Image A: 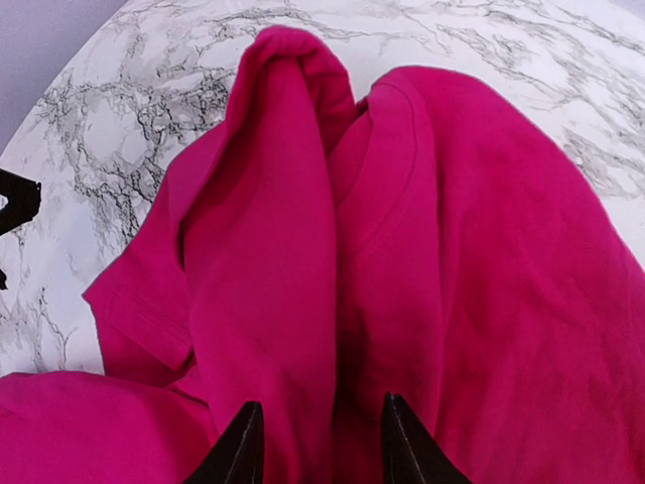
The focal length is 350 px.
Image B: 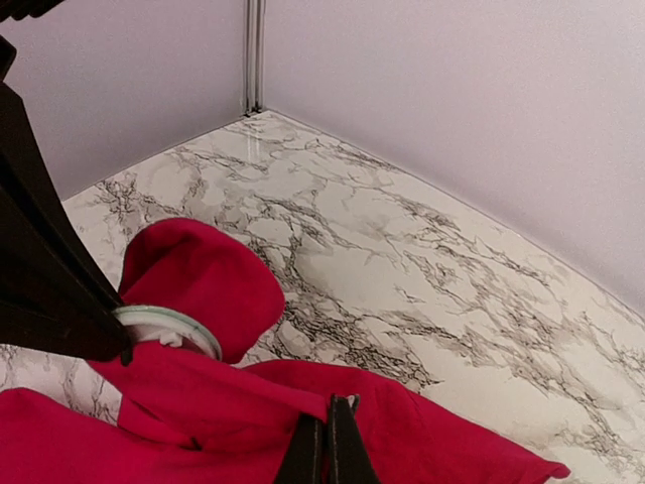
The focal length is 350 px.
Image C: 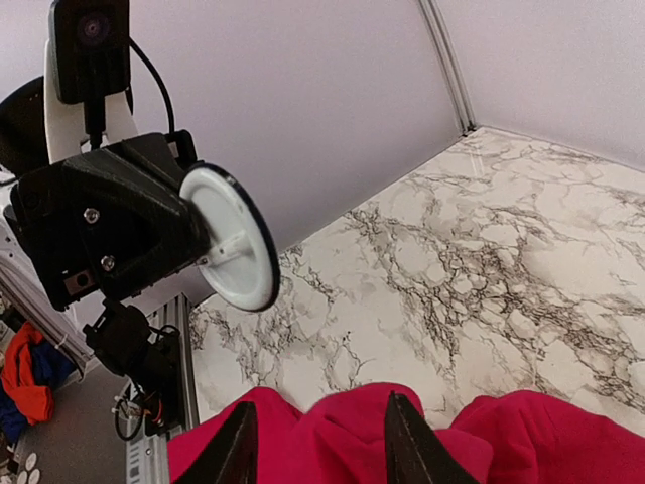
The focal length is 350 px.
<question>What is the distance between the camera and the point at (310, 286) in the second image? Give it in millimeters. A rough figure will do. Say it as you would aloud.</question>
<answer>three hundred forty-nine millimetres</answer>
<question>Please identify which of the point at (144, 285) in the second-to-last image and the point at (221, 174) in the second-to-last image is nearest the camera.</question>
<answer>the point at (144, 285) in the second-to-last image</answer>
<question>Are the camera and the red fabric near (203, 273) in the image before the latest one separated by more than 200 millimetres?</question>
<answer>no</answer>
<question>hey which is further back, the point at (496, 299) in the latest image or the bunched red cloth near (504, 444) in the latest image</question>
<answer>the point at (496, 299) in the latest image</answer>
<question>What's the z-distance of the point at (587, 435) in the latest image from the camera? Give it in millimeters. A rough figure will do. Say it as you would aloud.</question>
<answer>one hundred seventy-seven millimetres</answer>
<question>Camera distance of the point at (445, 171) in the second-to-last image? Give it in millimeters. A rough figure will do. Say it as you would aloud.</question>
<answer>five hundred fifteen millimetres</answer>
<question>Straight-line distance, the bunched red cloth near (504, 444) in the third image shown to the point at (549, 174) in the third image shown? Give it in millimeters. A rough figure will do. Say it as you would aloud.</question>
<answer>four hundred twenty-four millimetres</answer>
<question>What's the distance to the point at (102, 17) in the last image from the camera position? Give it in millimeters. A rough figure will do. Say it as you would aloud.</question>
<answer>one hundred seven millimetres</answer>
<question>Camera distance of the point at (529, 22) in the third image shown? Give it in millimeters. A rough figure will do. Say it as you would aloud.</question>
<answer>four hundred twenty millimetres</answer>
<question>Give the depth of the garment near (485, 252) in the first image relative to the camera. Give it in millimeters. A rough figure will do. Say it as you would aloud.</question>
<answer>one hundred thirty-nine millimetres</answer>
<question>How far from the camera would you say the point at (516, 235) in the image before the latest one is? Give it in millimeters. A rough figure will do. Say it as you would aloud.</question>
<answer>four hundred thirty-nine millimetres</answer>
